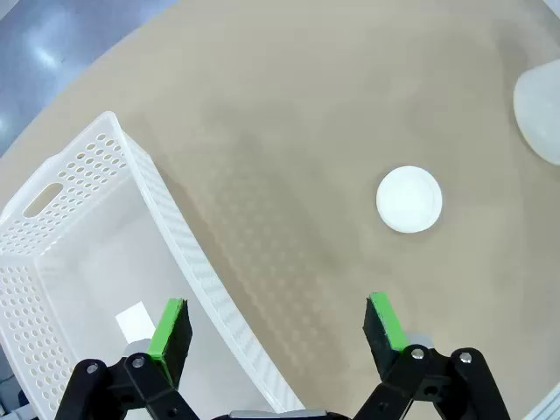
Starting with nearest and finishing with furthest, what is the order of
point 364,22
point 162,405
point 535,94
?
point 162,405
point 535,94
point 364,22

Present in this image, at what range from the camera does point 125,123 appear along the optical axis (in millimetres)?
283

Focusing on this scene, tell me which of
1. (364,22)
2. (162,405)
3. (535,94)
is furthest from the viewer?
(364,22)

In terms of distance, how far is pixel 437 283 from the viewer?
9.30 inches

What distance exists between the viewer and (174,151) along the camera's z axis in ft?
0.894

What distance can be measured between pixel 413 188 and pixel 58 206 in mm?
314

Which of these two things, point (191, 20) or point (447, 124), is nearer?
point (447, 124)

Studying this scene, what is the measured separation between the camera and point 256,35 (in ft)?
0.927

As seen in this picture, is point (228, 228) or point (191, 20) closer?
point (228, 228)

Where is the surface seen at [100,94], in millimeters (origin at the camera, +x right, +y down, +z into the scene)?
(-197, -133, 293)

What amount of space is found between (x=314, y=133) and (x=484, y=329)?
0.231 meters

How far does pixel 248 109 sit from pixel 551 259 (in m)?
0.328

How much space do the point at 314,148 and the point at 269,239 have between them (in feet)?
0.277

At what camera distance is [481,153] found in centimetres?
24.6

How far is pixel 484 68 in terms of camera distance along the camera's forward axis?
0.840ft

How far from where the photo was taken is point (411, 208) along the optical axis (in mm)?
239

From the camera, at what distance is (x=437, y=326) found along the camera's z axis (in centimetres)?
23.1

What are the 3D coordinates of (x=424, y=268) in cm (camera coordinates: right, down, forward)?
(12.0, 4.3, 23.9)

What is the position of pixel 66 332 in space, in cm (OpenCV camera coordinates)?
(-21.9, 12.0, 25.8)

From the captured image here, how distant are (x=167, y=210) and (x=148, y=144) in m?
0.094

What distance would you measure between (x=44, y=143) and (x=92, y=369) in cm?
33.0

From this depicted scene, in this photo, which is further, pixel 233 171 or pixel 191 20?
pixel 191 20

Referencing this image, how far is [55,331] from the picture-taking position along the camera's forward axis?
251 mm
